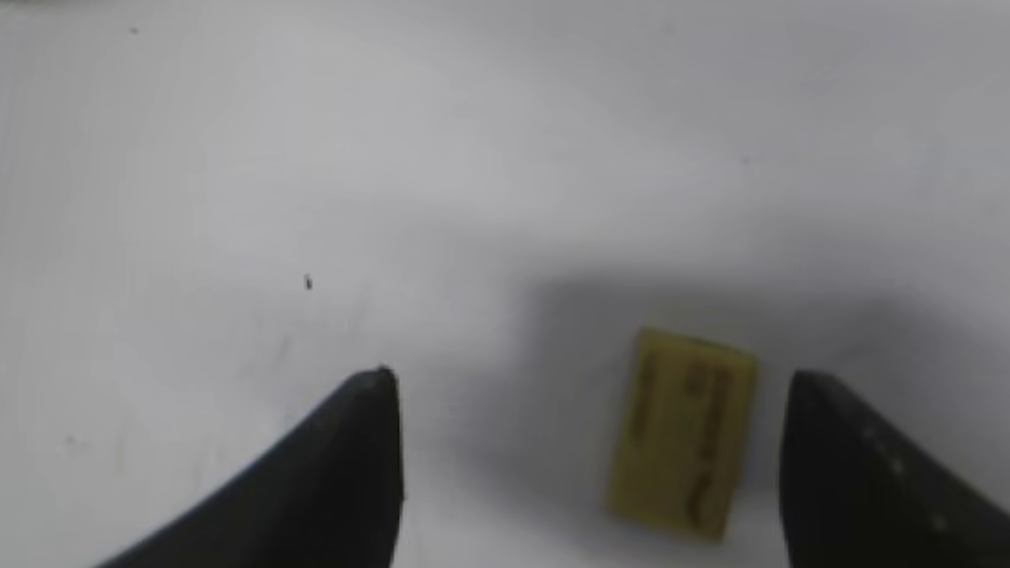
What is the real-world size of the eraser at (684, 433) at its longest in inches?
1.4 inches

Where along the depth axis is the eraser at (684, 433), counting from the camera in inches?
6.1 inches

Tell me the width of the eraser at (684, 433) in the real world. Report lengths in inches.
0.9 inches

